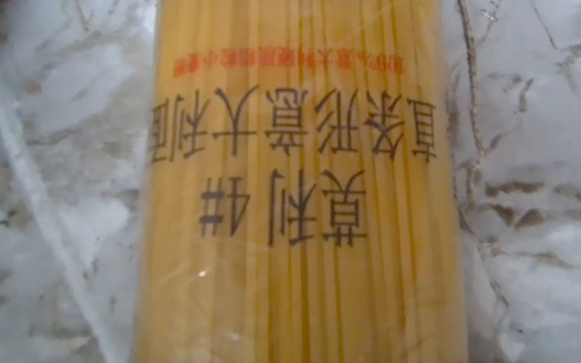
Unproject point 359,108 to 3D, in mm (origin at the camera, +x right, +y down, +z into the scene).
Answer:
(15, -14, 84)

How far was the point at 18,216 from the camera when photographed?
0.119 meters

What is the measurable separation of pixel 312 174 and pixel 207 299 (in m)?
0.029

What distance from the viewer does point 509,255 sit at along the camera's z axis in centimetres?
10.3

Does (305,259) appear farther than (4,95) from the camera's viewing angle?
No

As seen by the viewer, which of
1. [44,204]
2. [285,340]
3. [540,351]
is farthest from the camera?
[44,204]

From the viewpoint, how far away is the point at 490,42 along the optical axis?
0.116 meters

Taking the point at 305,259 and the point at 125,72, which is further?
the point at 125,72

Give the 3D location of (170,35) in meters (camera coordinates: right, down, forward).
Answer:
(-0.027, -0.031, 0.094)

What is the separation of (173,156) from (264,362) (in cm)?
4.2

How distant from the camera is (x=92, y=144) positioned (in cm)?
12.2

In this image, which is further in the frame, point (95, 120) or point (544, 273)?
point (95, 120)

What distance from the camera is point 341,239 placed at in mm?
76

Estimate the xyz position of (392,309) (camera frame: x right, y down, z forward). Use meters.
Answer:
(0.020, 0.023, 0.074)

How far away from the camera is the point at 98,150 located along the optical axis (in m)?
0.121

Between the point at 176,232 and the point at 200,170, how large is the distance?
0.012 meters

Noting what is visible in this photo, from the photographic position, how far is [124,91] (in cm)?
12.4

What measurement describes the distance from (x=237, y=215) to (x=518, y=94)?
0.300ft

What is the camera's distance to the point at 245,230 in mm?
77

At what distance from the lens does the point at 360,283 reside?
0.074 metres

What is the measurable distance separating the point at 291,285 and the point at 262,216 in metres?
0.014

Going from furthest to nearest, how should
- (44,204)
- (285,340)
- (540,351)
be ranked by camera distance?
(44,204), (540,351), (285,340)
